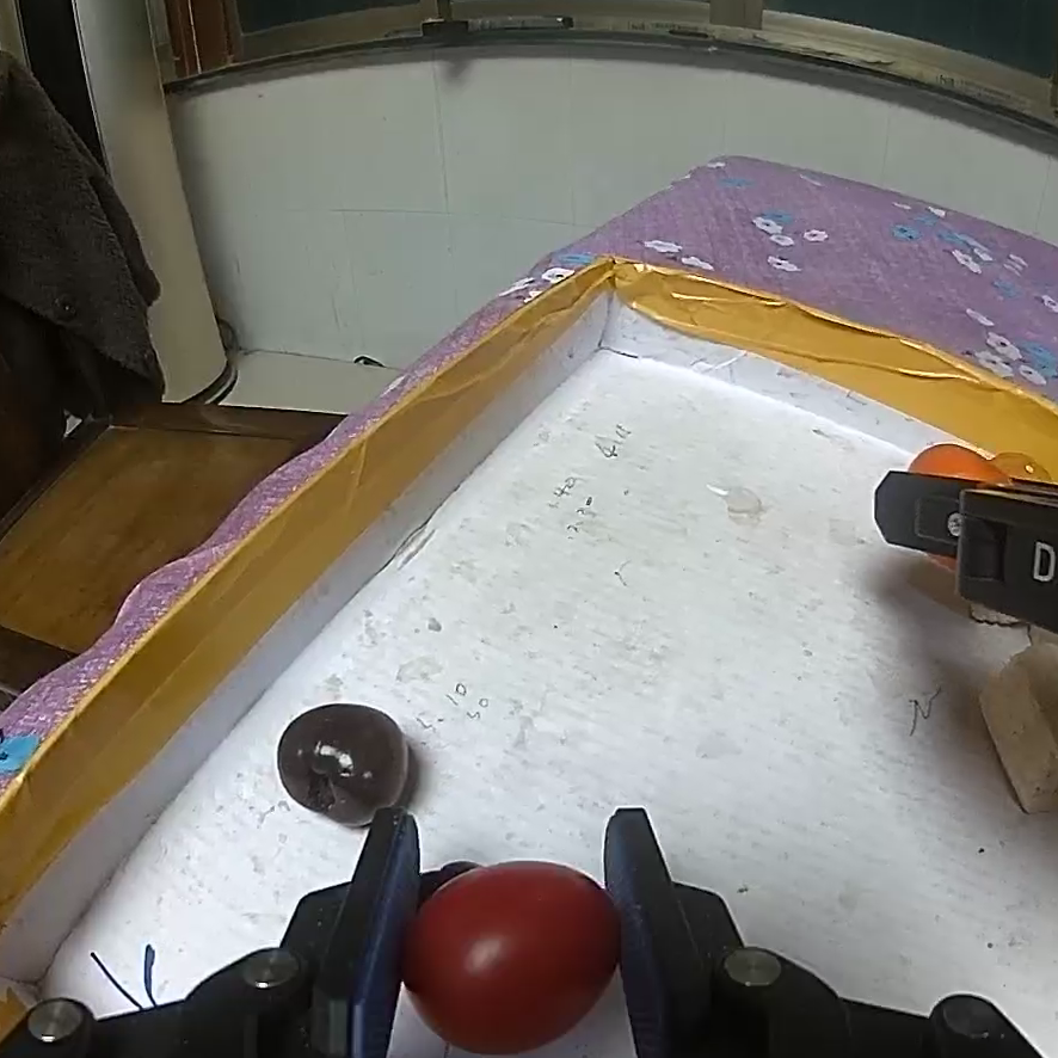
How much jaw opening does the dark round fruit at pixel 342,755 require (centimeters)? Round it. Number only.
3

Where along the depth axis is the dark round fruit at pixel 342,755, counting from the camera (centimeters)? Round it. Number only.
14

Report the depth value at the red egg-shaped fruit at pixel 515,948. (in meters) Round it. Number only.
0.09

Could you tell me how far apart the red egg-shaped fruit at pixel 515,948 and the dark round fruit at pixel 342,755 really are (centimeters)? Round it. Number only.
6

